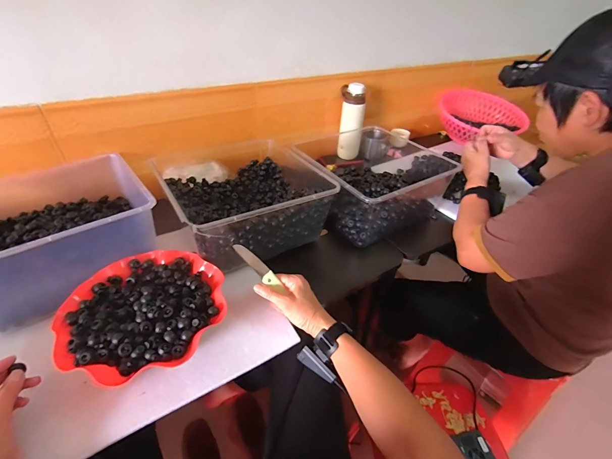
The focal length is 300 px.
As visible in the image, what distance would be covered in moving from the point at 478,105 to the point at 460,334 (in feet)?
2.899

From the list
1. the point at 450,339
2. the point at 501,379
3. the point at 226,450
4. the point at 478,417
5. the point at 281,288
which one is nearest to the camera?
the point at 281,288

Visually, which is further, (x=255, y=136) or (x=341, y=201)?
(x=255, y=136)

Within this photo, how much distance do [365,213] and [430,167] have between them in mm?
348

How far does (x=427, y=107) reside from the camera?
1.178 metres

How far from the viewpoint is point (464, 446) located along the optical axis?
629 millimetres

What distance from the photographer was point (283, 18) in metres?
0.992

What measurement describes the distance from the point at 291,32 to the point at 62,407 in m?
1.130

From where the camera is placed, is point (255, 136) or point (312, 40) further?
point (312, 40)

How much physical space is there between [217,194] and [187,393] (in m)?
0.424

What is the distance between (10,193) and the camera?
612 millimetres

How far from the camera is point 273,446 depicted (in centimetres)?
48.5

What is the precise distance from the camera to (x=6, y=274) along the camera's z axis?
0.503 meters

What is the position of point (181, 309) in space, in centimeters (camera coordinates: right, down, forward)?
(-18.5, 11.8, 45.0)

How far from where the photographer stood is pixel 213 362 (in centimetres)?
45.5

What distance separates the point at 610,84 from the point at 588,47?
2.85 inches

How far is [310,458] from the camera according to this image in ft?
1.516

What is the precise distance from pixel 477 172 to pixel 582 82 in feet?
0.864

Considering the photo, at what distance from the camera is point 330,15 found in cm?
104.5

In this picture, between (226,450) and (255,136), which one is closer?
(255,136)

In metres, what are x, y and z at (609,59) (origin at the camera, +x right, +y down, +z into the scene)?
(0.490, -0.274, 0.491)

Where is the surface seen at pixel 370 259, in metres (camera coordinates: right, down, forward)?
(0.146, 0.068, 0.691)

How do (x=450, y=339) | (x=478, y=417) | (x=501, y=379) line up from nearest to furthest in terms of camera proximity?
(x=478, y=417)
(x=450, y=339)
(x=501, y=379)
